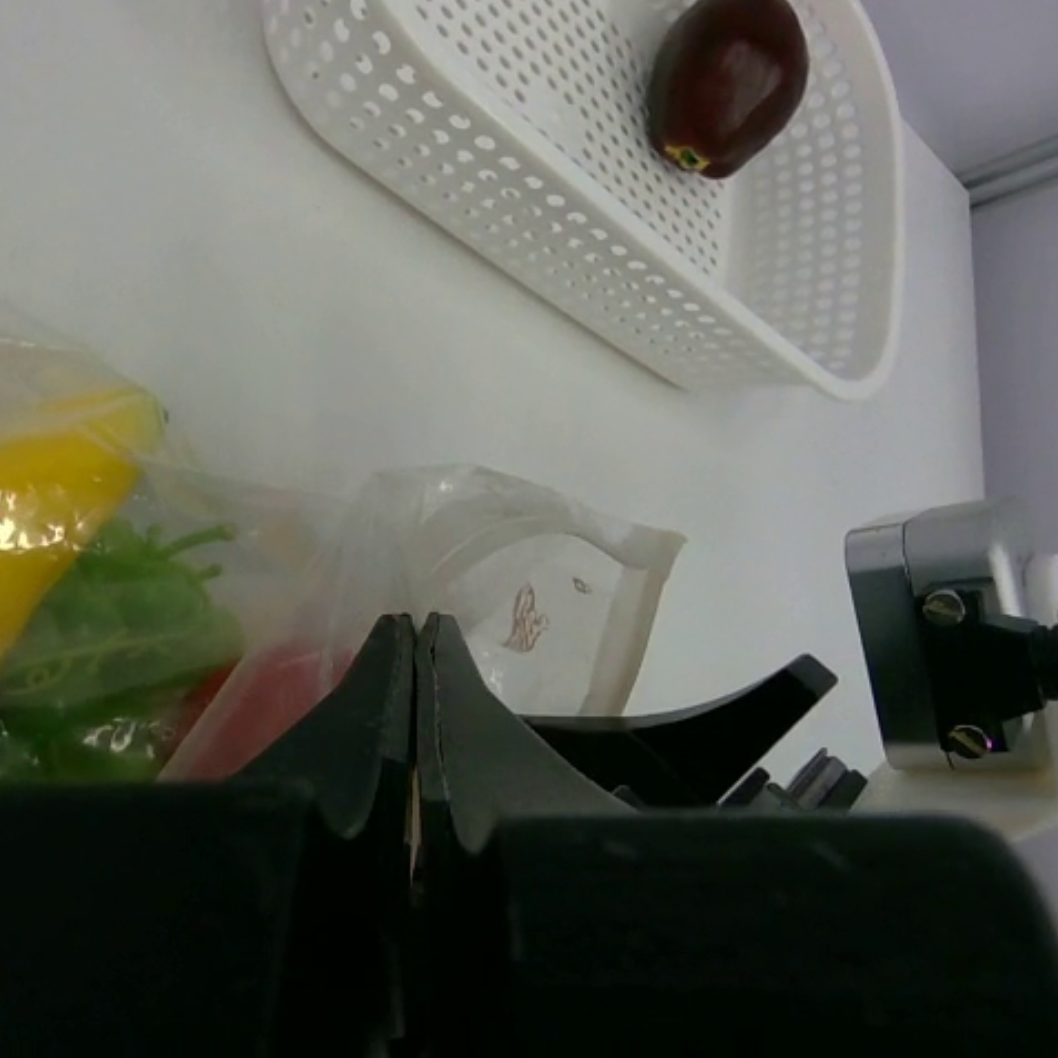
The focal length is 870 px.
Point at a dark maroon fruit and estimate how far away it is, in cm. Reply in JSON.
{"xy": [733, 60], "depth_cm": 40.6}
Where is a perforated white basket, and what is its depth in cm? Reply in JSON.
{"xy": [491, 105], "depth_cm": 26.3}
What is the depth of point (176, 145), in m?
0.290
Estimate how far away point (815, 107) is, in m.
0.479
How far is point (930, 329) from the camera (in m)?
0.676
